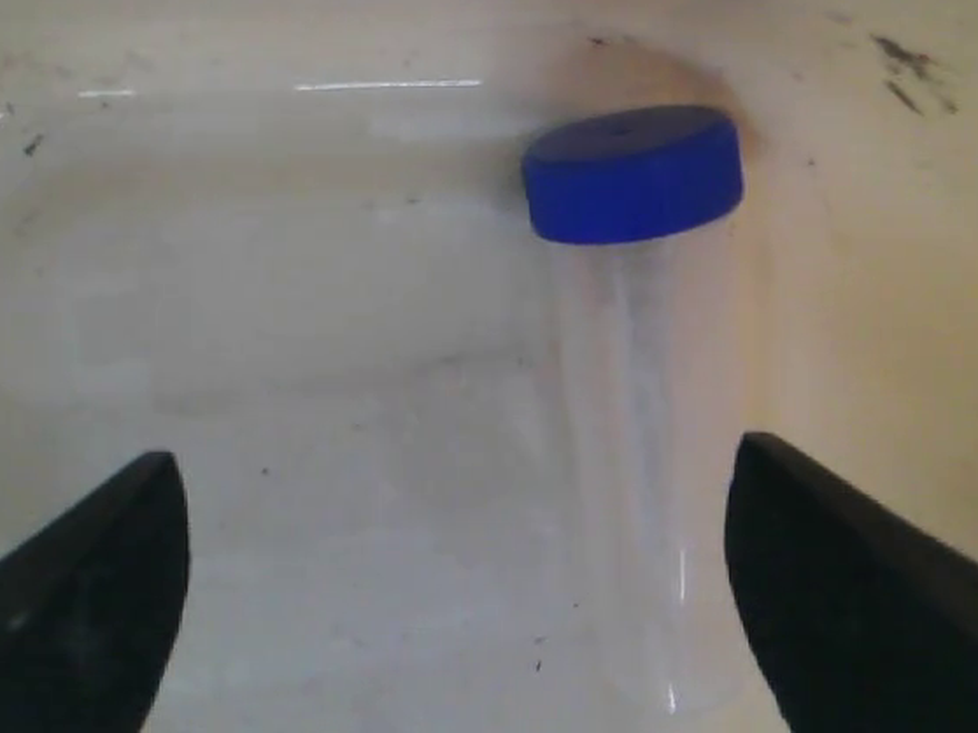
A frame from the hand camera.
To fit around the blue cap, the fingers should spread 3.2 centimetres.
